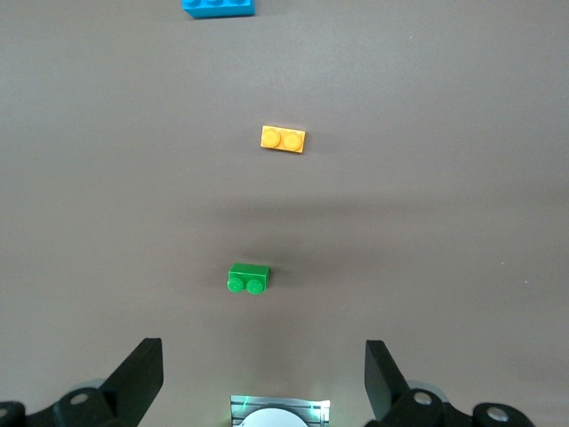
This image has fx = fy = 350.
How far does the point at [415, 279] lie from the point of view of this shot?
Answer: 58.0 cm
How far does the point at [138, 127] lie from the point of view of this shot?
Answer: 54.9 cm
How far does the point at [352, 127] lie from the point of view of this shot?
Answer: 52.5 cm
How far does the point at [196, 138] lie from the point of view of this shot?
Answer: 54.7 cm
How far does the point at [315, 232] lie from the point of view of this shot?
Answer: 57.3 cm
